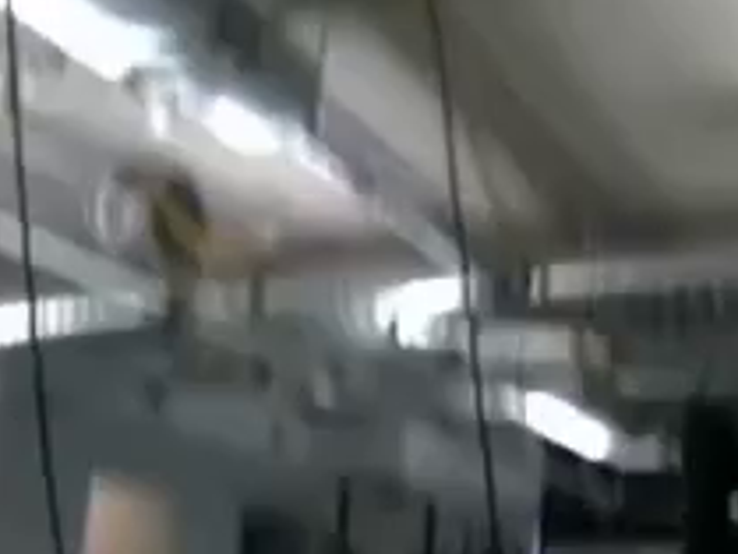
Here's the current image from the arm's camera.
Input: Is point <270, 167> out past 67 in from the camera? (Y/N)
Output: Y.
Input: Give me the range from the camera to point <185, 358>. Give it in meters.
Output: ~4.551 m.
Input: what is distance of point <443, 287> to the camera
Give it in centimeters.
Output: ~407.6 cm.
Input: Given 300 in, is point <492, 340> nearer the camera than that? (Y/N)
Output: Y.
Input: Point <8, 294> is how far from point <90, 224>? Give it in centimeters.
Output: ~56.0 cm.
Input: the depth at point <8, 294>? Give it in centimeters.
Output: ~408.7 cm.
